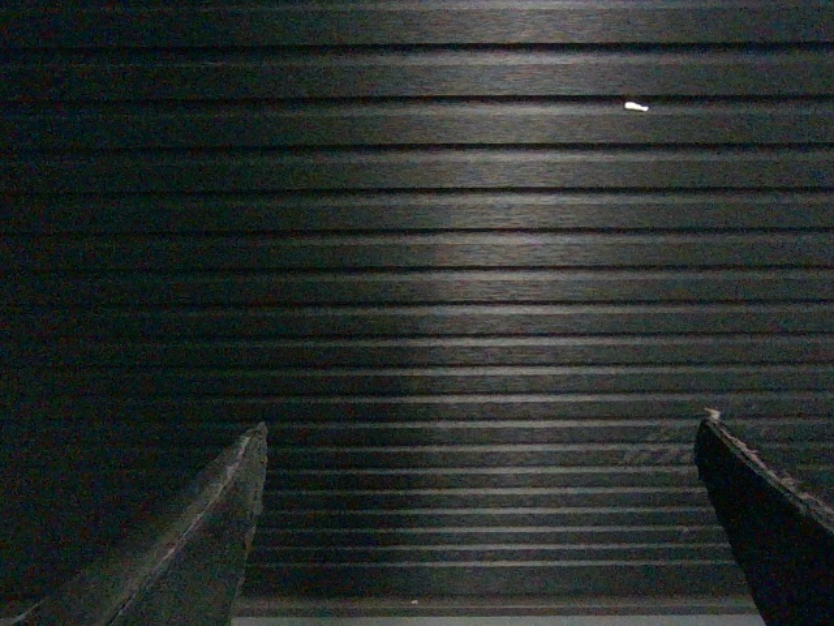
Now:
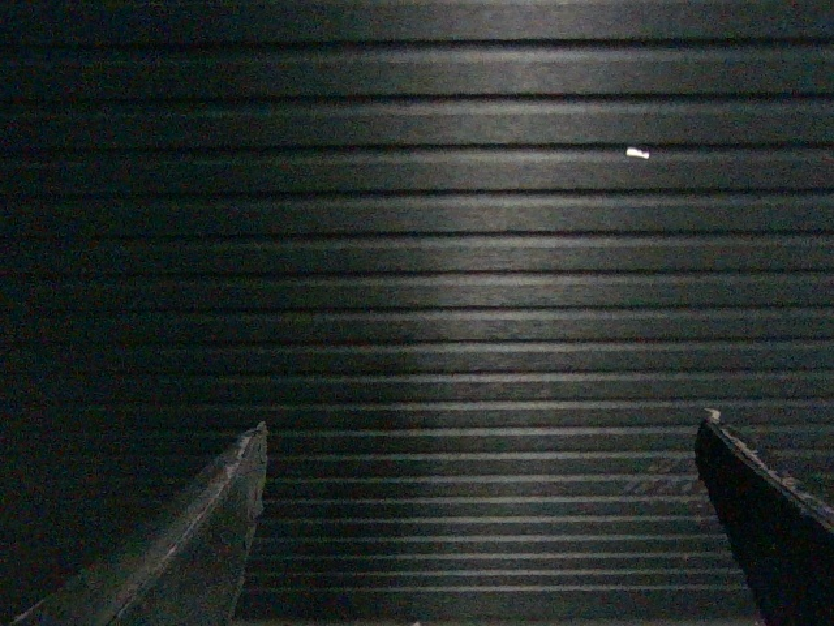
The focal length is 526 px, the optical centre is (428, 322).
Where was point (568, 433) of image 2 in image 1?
[568, 426]
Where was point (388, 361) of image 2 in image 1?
[388, 355]
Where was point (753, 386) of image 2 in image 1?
[754, 380]
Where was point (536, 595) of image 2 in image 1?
[534, 582]
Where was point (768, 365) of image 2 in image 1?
[769, 359]
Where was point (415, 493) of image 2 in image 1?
[414, 484]
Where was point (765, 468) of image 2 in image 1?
on the gripper
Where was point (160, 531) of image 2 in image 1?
on the gripper
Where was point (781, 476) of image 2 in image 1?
on the gripper
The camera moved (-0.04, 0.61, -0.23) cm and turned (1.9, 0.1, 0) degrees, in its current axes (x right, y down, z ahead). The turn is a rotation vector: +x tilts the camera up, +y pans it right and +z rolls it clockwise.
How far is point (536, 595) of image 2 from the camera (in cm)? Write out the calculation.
Same point in image 1: (534, 582)
Lens distortion: small
Corrected for the turn = (534, 582) rotated by (-1.9, -0.1, 0) degrees = (535, 604)
Parallax in y = 604 - 595 = 9 px, too small to triangulate
Depth ≈ 43.5 cm
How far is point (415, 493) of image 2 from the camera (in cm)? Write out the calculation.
Same point in image 1: (414, 484)
Lens distortion: small
Corrected for the turn = (414, 484) rotated by (-1.9, -0.1, 0) degrees = (413, 503)
Parallax in y = 503 - 493 = 10 px
Pixels from centre = 503 - 322 = 181 px
Depth = (focal length · move down - pixels from centre · move ahead) / parallax = (526 · 0.61 - 181 · (-0.23)) / 10 = (320.86 - (-41.63)) / 10 = 362.49 / 10 = 36.2 cm
